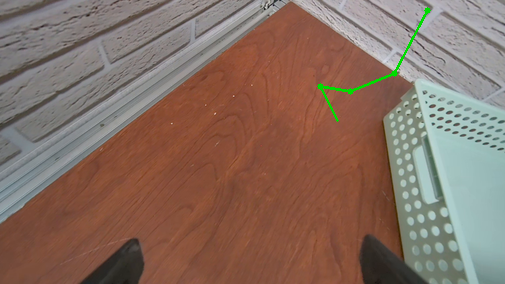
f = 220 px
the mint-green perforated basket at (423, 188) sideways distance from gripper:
Right 19 cm.
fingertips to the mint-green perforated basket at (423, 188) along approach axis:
13 cm.
